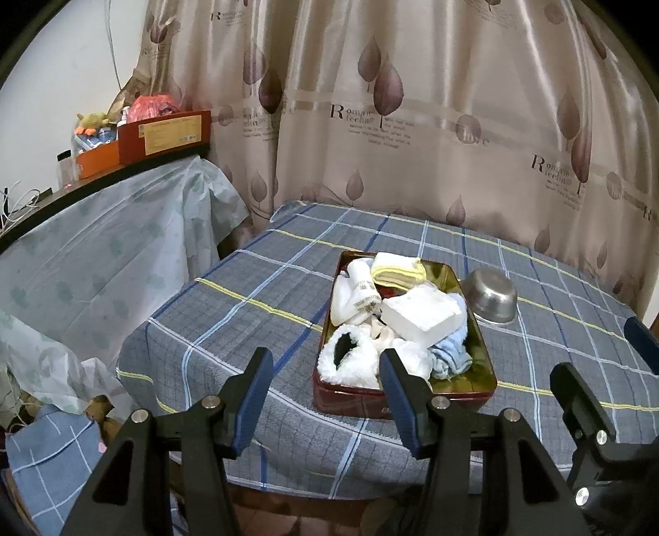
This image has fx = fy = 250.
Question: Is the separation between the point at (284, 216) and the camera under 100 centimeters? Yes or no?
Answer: Yes.

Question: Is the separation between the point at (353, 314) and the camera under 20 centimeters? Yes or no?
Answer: No.

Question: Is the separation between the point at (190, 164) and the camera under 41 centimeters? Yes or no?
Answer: No.

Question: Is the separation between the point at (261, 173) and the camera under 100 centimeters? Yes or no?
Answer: Yes.

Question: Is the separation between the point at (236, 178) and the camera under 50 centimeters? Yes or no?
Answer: No.

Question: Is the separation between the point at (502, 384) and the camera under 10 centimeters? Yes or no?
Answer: No.

